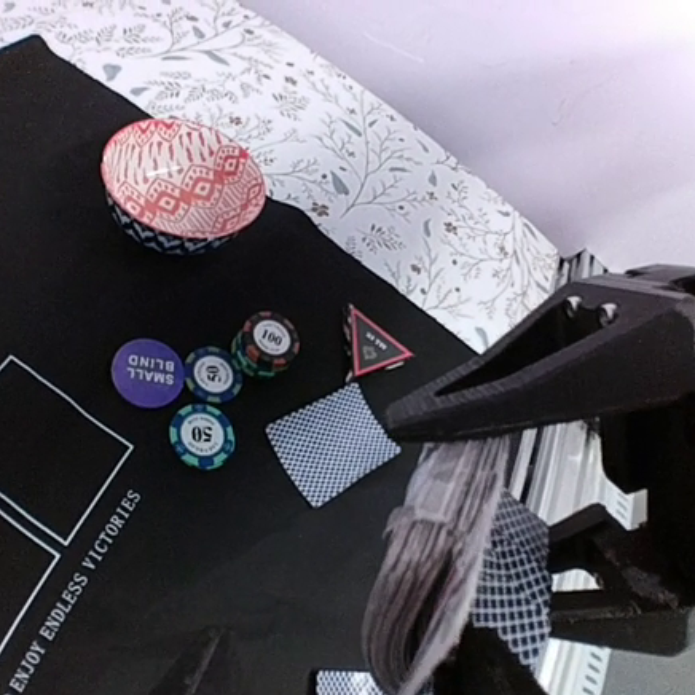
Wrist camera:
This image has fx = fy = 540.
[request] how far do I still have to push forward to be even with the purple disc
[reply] ~0.231 m
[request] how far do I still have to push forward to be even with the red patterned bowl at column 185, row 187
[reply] ~0.350 m
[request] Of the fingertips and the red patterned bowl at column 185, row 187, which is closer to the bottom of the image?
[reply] the fingertips
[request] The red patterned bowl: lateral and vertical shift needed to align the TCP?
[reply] 0.125 m left; 0.051 m up
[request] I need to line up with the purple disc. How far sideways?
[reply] 0.124 m left
